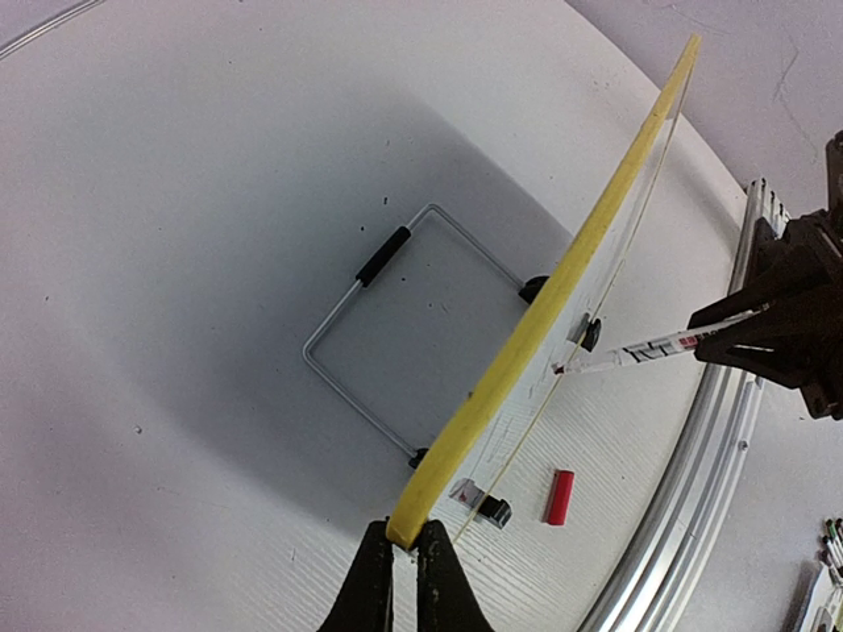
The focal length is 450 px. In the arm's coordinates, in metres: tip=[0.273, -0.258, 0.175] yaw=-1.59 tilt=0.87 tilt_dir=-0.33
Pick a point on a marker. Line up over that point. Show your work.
Marker: pixel (677, 342)
Spot straight below the gripper: (312, 496)
Gap right in the picture ≈ 0.145 m
Gap up in the picture ≈ 0.067 m
Picture right, in the arm's axes = (cos(yaw), sin(yaw)) = (cos(-1.59), sin(-1.59)) = (-0.019, -1.000)
Picture up, in the arm's axes = (-sin(yaw), cos(yaw)) = (1.000, -0.019)
Move = gap right × picture right + gap up × picture up = 0.145 × (-0.019, -1.000) + 0.067 × (1.000, -0.019) = (0.064, -0.146) m
Goal = tip + move = (0.273, -0.258) + (0.064, -0.146) = (0.337, -0.404) m
Length of the move = √(0.064² + (-0.146)²) = 0.159 m
Lined up before the move (within 0.02 m)? 0.159 ≥ 0.02, so no
